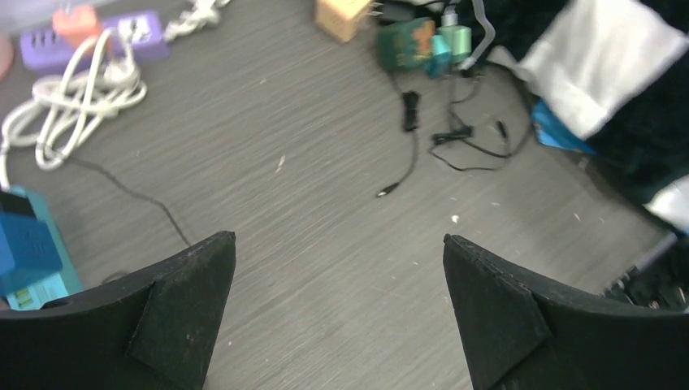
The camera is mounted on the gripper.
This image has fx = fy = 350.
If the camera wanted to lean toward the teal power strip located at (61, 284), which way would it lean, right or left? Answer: left
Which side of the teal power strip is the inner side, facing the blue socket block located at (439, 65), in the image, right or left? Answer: right
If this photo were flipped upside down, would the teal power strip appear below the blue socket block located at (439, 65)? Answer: no
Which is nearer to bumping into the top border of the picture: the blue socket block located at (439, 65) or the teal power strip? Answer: the blue socket block
